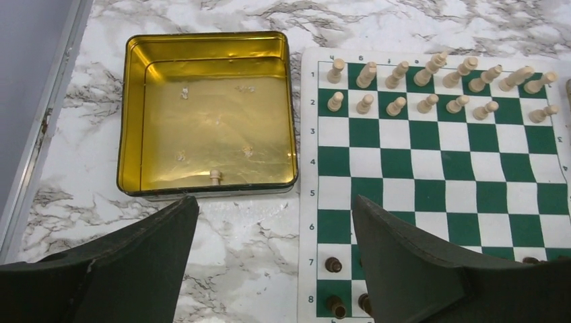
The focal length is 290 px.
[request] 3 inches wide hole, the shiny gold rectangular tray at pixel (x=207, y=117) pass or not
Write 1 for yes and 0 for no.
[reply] 0
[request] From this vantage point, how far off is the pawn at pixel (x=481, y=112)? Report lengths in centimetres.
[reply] I'd estimate 35.1 centimetres.
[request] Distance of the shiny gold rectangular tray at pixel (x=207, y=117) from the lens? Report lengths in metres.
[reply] It's roughly 0.341 metres from the lens.
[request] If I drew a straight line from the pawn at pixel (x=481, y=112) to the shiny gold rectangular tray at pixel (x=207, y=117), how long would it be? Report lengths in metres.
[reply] That's roughly 0.329 metres.
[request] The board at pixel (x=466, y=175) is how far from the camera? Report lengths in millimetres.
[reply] The board at pixel (x=466, y=175) sits about 341 millimetres away.
